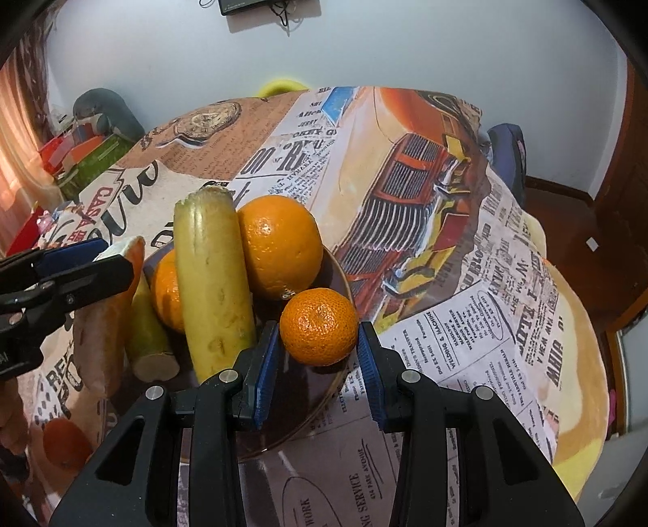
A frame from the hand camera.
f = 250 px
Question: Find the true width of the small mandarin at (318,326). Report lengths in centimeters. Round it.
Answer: Around 4 cm.

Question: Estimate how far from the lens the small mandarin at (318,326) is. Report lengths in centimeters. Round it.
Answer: Around 10 cm.

